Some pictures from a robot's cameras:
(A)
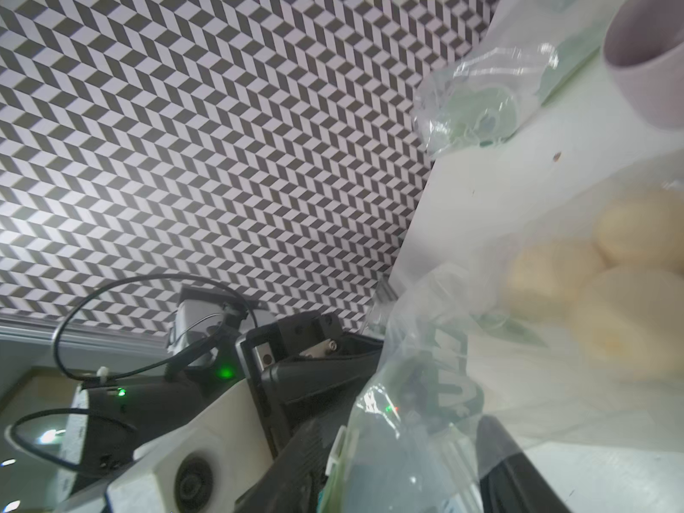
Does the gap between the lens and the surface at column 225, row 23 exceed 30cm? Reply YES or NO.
YES
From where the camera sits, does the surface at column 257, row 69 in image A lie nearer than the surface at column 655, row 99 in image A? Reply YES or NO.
NO
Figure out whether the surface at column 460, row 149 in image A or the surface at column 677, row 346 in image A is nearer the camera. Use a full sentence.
For the surface at column 677, row 346 in image A versus the surface at column 460, row 149 in image A, closer to the camera is the surface at column 677, row 346 in image A.
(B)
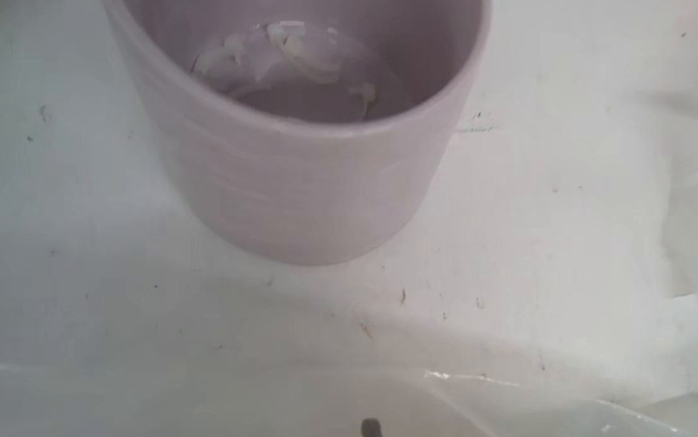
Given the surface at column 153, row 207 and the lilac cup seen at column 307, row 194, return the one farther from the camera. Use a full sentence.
Checking the surface at column 153, row 207 against the lilac cup seen at column 307, row 194, the farther from the camera turns out to be the surface at column 153, row 207.
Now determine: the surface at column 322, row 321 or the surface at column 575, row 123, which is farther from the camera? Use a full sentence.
Comparing how far the surface at column 322, row 321 and the surface at column 575, row 123 are from the camera, the farther is the surface at column 575, row 123.
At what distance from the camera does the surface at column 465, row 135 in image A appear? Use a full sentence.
From where the picture was taken, the surface at column 465, row 135 in image A is about 44.0cm away.
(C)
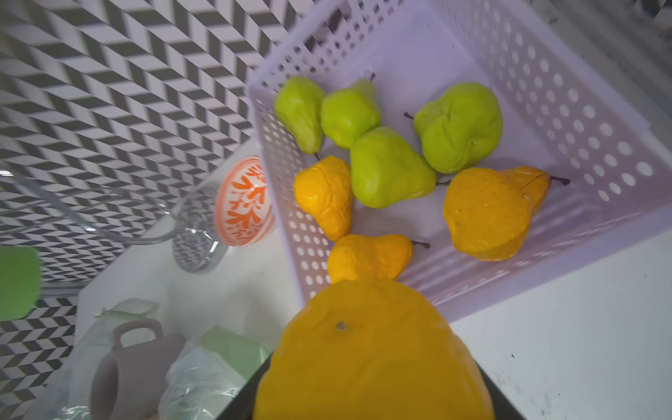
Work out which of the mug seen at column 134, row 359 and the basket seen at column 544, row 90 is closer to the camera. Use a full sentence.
In the comparison between the mug seen at column 134, row 359 and the basket seen at column 544, row 90, the closer to the camera is the basket.
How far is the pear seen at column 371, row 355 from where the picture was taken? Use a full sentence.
The camera is separated from the pear seen at column 371, row 355 by 6.3cm.
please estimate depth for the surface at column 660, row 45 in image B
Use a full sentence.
The depth of the surface at column 660, row 45 in image B is 23.2cm.
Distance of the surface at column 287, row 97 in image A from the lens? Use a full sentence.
Seen from the camera, the surface at column 287, row 97 in image A lies at a depth of 55.1cm.
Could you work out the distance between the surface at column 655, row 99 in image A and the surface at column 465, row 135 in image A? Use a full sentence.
The surface at column 655, row 99 in image A and the surface at column 465, row 135 in image A sit about 24.5cm from each other.
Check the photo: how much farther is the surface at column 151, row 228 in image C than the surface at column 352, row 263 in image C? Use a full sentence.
Subtracting the depth of the surface at column 352, row 263 in image C from that of the surface at column 151, row 228 in image C gives 31.3cm.
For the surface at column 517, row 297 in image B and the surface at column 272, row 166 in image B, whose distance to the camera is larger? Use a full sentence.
In terms of distance to the camera, between the surface at column 517, row 297 in image B and the surface at column 272, row 166 in image B the larger belongs to the surface at column 517, row 297 in image B.
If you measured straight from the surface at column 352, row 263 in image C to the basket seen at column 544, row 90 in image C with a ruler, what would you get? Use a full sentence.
The basket seen at column 544, row 90 in image C lies at a distance from the surface at column 352, row 263 in image C of about 18.9cm.
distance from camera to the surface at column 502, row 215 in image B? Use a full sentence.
The camera sees the surface at column 502, row 215 in image B at a depth of 18.7cm.
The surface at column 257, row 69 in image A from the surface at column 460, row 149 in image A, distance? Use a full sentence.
A straight line from the surface at column 257, row 69 in image A to the surface at column 460, row 149 in image A would be 37.9cm long.
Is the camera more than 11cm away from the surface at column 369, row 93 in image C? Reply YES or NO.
YES
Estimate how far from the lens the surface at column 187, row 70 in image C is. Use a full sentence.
The camera is separated from the surface at column 187, row 70 in image C by 32.4cm.
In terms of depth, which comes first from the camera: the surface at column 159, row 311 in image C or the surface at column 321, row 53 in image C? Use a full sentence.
When the surface at column 159, row 311 in image C and the surface at column 321, row 53 in image C are compared by distance to the camera, the closer is the surface at column 321, row 53 in image C.
